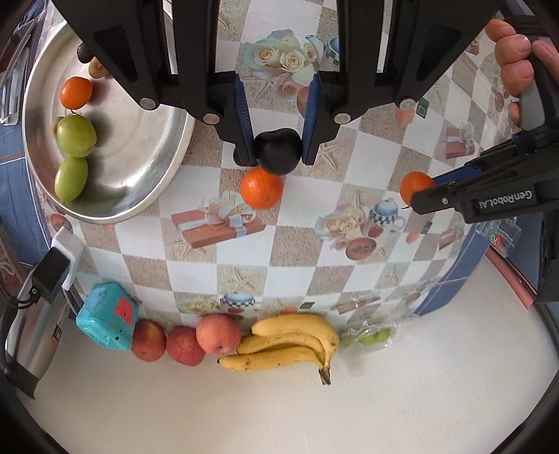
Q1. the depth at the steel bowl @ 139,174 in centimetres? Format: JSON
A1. {"answer_cm": 17.6}

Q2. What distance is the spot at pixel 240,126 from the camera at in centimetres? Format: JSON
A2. {"answer_cm": 8.5}

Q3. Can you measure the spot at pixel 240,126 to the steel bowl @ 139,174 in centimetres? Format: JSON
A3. {"answer_cm": 15.3}

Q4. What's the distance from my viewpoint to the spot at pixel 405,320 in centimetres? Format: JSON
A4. {"answer_cm": 36.5}

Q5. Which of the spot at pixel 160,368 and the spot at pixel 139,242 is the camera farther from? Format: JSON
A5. {"answer": "spot at pixel 160,368"}

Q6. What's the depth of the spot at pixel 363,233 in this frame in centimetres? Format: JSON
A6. {"answer_cm": 27.3}

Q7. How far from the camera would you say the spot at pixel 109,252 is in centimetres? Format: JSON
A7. {"answer_cm": 21.6}

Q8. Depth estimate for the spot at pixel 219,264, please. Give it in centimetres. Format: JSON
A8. {"answer_cm": 25.4}

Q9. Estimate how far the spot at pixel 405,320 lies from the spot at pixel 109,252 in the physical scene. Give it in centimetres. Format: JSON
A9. {"answer_cm": 55.0}

